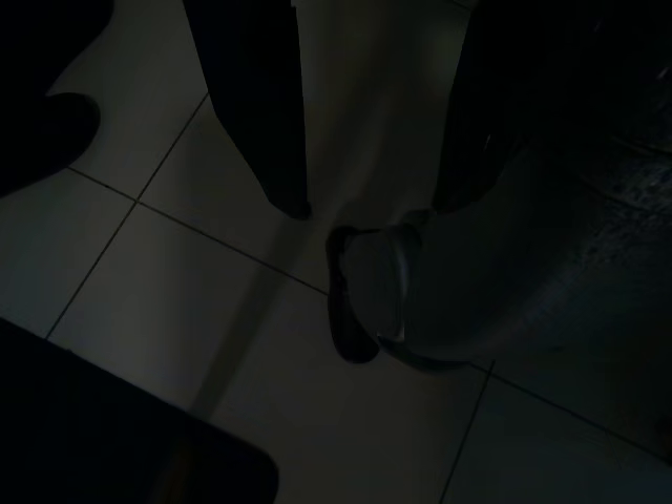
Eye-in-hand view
Question: Tell me how far into the scene the spot at pixel 538,185 sits, measured from the camera.
Answer: 4.7 in.

Question: Give me the depth of the spot at pixel 266,370.
Answer: 22.5 in.

Question: Looking at this photo, would you say the spot at pixel 267,300 is nearer to the camera than the spot at pixel 626,312?
Answer: No.

Question: What is the distance between the spot at pixel 538,185 and the spot at pixel 407,236, measured point to point?
Answer: 5.4 in.

Question: Which sits further from the lens, the spot at pixel 489,316 or the spot at pixel 407,236?
Answer: The spot at pixel 407,236.

Question: Straight-line distance, the spot at pixel 489,316 to the spot at pixel 266,370?
Answer: 17.9 in.

